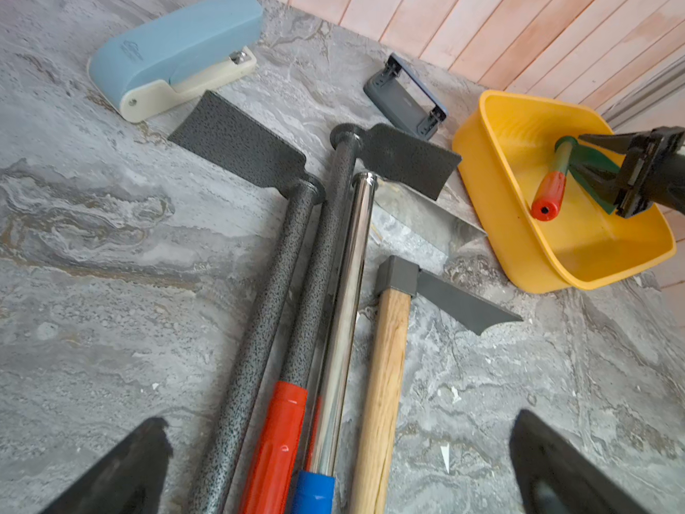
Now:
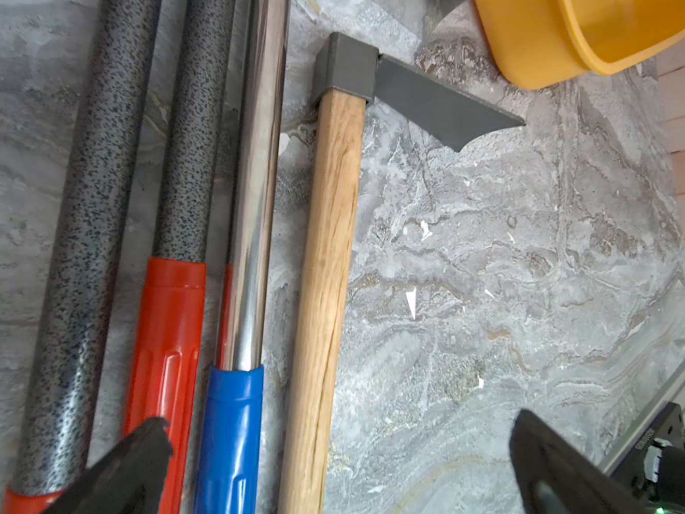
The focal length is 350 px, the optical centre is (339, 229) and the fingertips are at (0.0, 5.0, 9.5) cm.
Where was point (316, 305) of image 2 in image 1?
[373, 436]
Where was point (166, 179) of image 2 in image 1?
[293, 334]
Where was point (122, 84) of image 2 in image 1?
[282, 281]
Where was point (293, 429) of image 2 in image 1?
out of view
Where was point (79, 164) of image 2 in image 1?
[256, 320]
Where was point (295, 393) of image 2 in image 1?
[353, 511]
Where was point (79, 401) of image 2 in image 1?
[230, 468]
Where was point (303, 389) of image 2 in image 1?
[360, 506]
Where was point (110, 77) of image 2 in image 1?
[278, 276]
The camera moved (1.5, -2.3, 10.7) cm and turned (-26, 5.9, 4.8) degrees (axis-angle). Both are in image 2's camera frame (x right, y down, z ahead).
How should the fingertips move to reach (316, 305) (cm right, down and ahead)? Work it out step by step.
Same point in image 1: (373, 436)
Lens distortion: small, but non-square pixels can throw off triangulation
Depth by eye ~ 18.0 cm
Right of the camera ~ -1.1 cm
Down from the camera ~ 3.7 cm
From the fingertips = (right, down, depth) - fingertips = (-1.1, 3.7, 18.0) - (0.0, 5.0, 9.5) = (-1.1, -1.3, 8.5) cm
Would the fingertips close on that exact spot? no
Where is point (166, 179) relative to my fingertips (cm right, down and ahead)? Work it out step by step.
Same point in image 1: (293, 334)
Lens distortion: small
With the camera's turn undone = (293, 334) rotated by (26, -5.9, -4.8) degrees = (259, 177)
Shift in x = 259 - 166 = 93 px
Pixels from centre = 259 - 339 = -80 px
Depth = (focal length * move right - pixels from centre * move ahead) / shift = (350 * 1.5 - (-80) * 10.7) / 93 = (525 - (-856)) / 93 = 1381 / 93 = 14.8 cm
Right of the camera = (x - centre x) * depth / focal length = (166 - 339) * 14.8 / 350 = -7.3 cm
Down from the camera = (y - centre y) * depth / focal length = (179 - 229) * 14.8 / 350 = -2.1 cm
From the fingertips = (right, down, depth) - fingertips = (-7.3, -2.1, 14.8) - (0.0, 5.0, 9.5) = (-7.3, -7.1, 5.3) cm
Would the fingertips close on that exact spot? no
